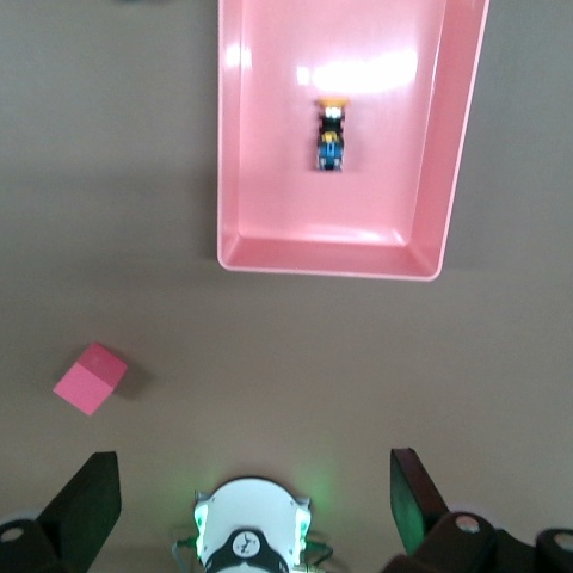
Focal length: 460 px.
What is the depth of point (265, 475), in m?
0.736
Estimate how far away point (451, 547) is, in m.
0.096
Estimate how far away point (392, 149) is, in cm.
55.1
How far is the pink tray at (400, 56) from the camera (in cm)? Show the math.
Real size ≈ 24.5 cm
Edge pixels: (219, 140), (462, 140)
Size in the image = 462 - 219 = 243 px
Depth = focal length * real size / size in the image = 460 * 24.5 / 243 = 46.4 cm
